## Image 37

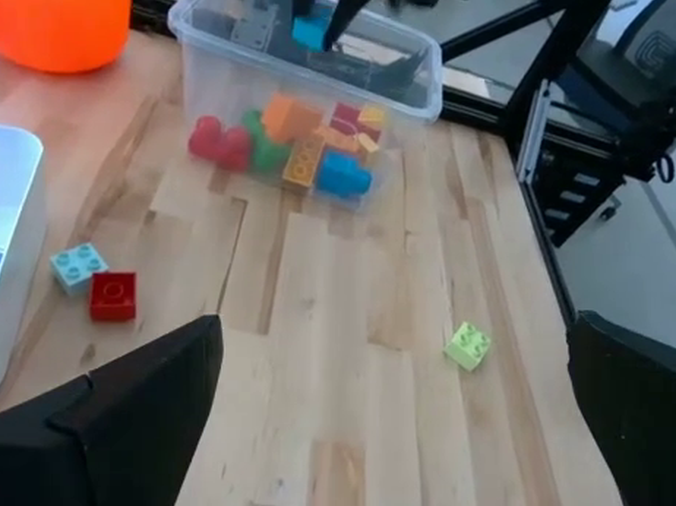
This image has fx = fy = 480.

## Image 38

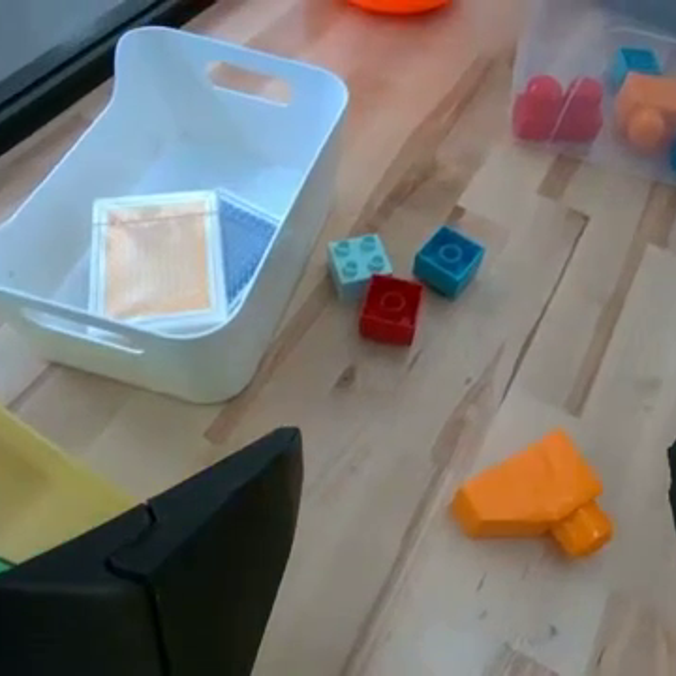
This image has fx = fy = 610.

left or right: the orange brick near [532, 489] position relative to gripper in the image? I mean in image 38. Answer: Right.
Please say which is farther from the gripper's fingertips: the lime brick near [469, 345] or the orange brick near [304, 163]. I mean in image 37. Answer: The orange brick.
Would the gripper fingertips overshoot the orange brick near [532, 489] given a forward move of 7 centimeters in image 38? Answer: No.
